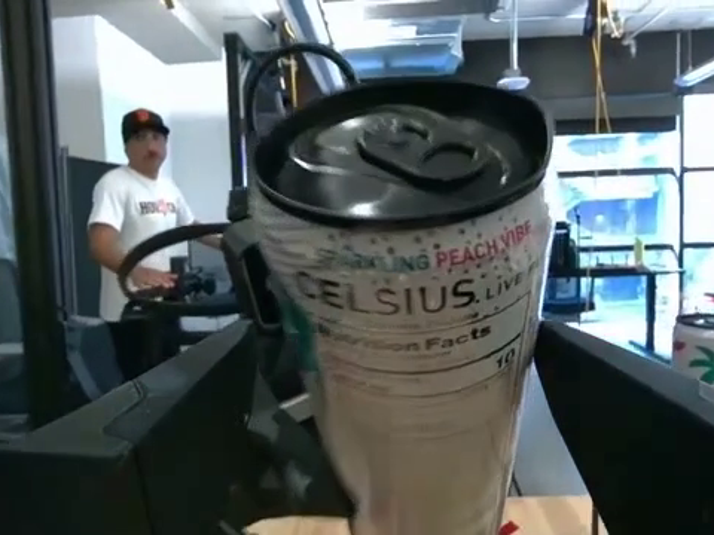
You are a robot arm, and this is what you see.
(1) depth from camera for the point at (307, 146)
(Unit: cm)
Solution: around 9.3 centimetres
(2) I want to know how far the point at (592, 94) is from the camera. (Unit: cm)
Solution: around 401.7 centimetres
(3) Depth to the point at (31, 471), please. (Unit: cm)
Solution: around 4.3 centimetres
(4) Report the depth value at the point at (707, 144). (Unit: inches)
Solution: around 151.3 inches
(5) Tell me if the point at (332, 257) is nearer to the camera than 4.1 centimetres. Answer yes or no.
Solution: no
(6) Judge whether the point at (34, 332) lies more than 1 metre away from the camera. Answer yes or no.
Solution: no
